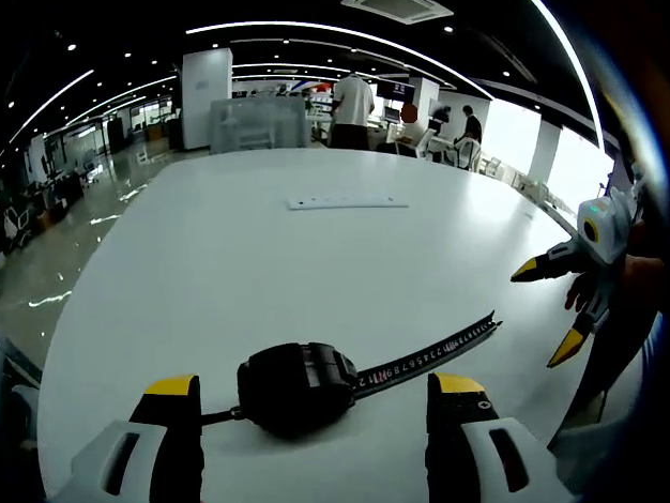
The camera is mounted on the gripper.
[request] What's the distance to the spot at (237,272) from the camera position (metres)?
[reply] Somewhere near 0.29 metres.
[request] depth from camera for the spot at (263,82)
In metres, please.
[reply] Estimated at 5.00 metres.
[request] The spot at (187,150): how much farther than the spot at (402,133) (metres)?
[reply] The gap is 0.69 metres.
